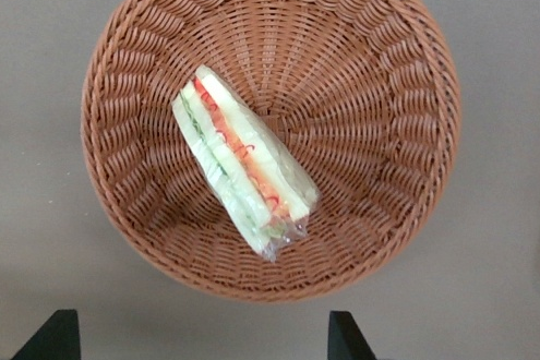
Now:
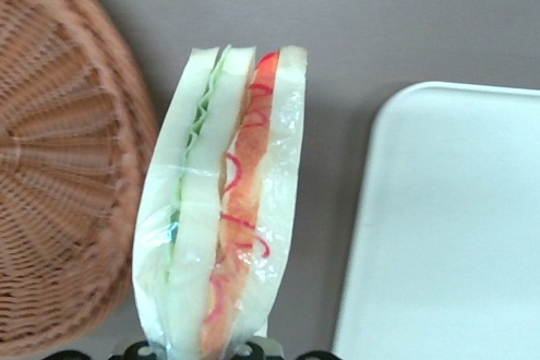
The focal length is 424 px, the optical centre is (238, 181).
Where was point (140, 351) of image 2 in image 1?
on the gripper
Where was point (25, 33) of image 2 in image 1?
[327, 34]
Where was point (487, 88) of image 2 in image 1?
out of view
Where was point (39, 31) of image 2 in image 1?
[338, 31]
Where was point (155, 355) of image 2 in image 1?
on the gripper
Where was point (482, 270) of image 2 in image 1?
out of view
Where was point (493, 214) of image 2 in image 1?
out of view
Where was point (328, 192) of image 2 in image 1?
out of view
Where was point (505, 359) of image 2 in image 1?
out of view
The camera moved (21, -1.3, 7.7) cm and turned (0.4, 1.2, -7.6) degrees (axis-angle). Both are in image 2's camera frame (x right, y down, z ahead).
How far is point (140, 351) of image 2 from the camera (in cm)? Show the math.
In image 1: it moves with the camera, so can't triangulate
Estimated depth ≈ 11.6 cm
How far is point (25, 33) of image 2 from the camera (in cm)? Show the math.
In image 1: (327, 34)
Lens distortion: small
With the camera's turn undone = (327, 34) rotated by (-0.4, -1.2, 7.6) degrees = (336, 50)
Shift in x = 336 - 25 = 311 px
Pixels from centre = 336 - 238 = 98 px
Depth = (focal length * move right - pixels from centre * move ahead) / shift = (424 * 21 - 98 * 7.7) / 311 = (8904 - 754.6) / 311 = 8149.4 / 311 = 26.2 cm
